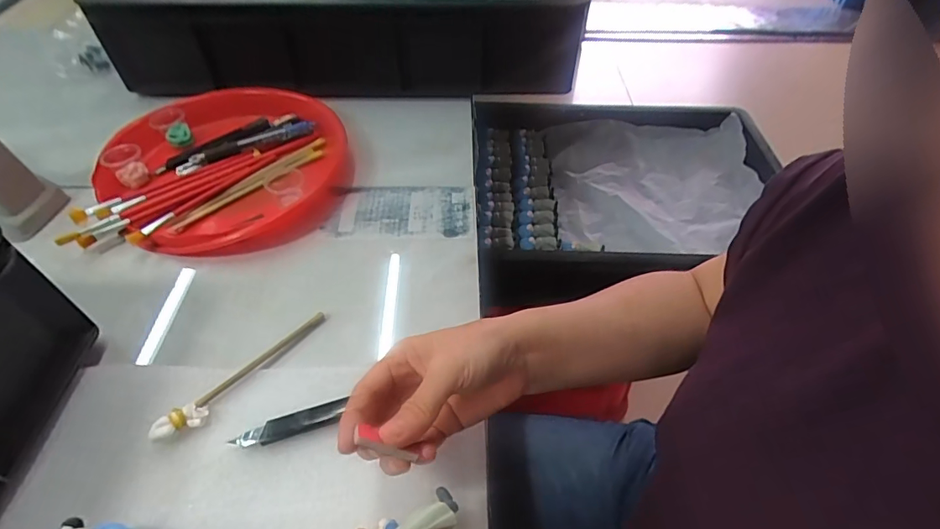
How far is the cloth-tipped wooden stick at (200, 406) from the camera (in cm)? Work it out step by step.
Endpoints: (148, 437), (324, 320)
Actual size ≈ 15.9 cm
Size in the image = √((324 − 148)² + (437 − 320)²) = 211 px
Focal length ≈ 480 px
Distance from the camera = focal length × actual size ÷ size in the image = 480 × 15.9 ÷ 211 = 36.2 cm
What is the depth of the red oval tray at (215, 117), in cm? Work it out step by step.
Endpoints: (95, 198), (347, 135)
Actual size ≈ 28.1 cm
Size in the image = √((347 − 95)² + (198 − 135)²) = 260 px
Distance from the camera = focal length × actual size ÷ size in the image = 480 × 28.1 ÷ 260 = 51.9 cm
